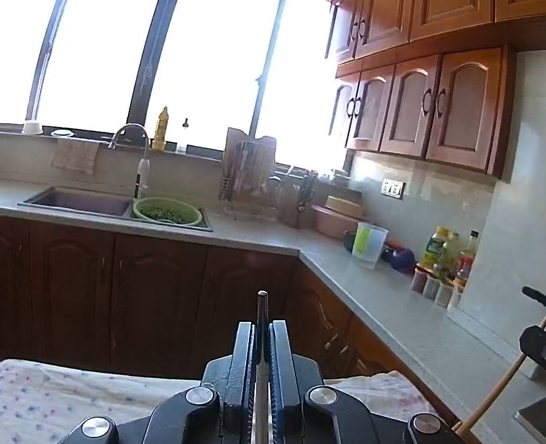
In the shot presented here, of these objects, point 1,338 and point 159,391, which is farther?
point 1,338

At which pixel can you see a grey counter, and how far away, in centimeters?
(389, 291), 106.1 centimeters

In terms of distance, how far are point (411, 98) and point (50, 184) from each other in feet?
5.666

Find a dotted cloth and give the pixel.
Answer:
(17,411)

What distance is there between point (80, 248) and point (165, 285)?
0.358 meters

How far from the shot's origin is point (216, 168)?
1714 mm

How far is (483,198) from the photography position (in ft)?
3.670

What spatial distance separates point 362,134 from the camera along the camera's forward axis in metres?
1.528

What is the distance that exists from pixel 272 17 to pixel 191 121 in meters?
0.826

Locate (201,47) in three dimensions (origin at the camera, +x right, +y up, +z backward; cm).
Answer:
(-39.6, 100.8, -172.7)

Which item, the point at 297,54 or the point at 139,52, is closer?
the point at 139,52

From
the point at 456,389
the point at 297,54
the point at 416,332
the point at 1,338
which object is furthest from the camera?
the point at 297,54

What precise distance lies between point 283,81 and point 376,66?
2.130 feet

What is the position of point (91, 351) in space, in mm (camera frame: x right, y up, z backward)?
(-761, -534, -1198)

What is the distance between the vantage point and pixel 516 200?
0.769 metres

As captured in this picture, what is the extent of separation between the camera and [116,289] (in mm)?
1174

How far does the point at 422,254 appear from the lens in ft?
4.545

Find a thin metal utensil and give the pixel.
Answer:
(262, 433)

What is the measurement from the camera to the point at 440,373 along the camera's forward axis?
59.5 cm

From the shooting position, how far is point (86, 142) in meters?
1.480
